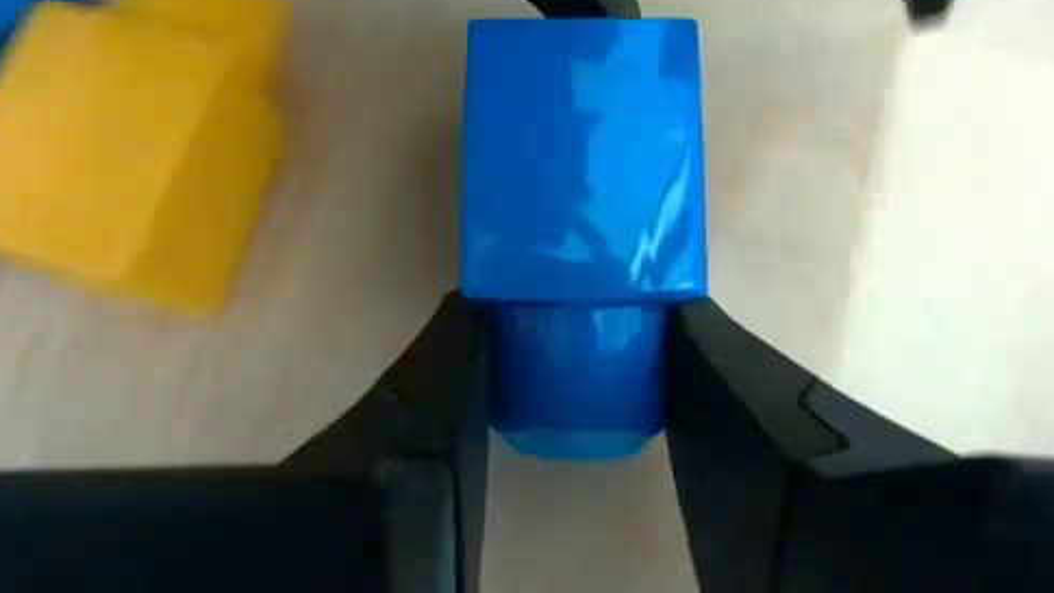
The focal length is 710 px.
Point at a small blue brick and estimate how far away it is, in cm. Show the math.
Location: (581, 101)
Edges: (583, 20), (583, 303)
Span in pixels = 303 − 20 = 283 px
Actual span ≈ 3.4 cm
Distance = focal length × actual span ÷ span in pixels = 710 × 3.4 ÷ 283 = 8.5 cm
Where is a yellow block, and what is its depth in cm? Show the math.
Location: (103, 181)
Edges: (69, 274), (152, 18)
Span in pixels = √((152 − 69)² + (274 − 18)²) = 269 px
Actual span ≈ 3.4 cm
Distance = focal length × actual span ÷ span in pixels = 710 × 3.4 ÷ 269 = 9.0 cm
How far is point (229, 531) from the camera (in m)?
0.037
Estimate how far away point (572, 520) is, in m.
0.099
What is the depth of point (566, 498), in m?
0.100
